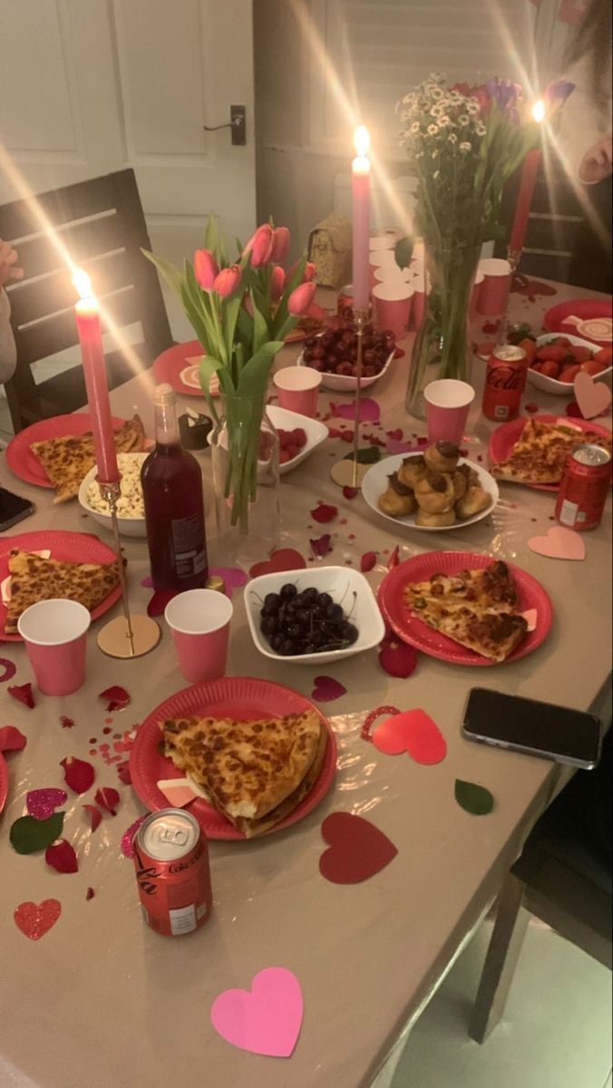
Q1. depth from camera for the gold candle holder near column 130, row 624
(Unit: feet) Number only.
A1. 5.4

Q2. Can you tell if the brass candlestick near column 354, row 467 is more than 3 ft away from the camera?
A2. yes

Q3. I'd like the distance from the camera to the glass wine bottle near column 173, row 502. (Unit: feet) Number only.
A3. 5.4

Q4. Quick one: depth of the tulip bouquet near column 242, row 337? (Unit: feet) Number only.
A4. 5.5

